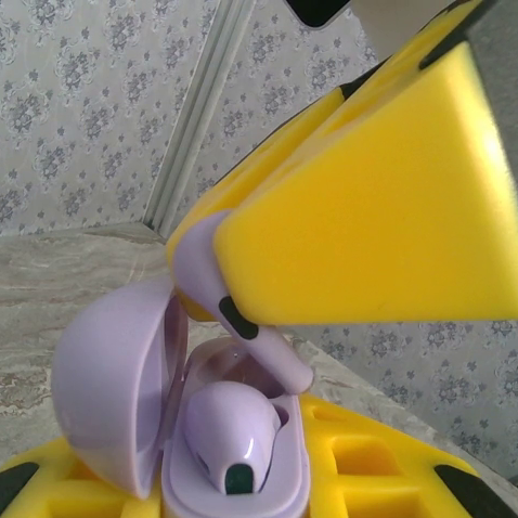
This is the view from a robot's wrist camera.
[request] Could a parallel gripper set to 2.7 cm close around the earbud located at column 233, row 423? Yes or no?
[reply] yes
[request] How far does the lilac charging case located at column 125, row 384 sit from the earbud located at column 233, row 423?
[reply] 1.6 cm
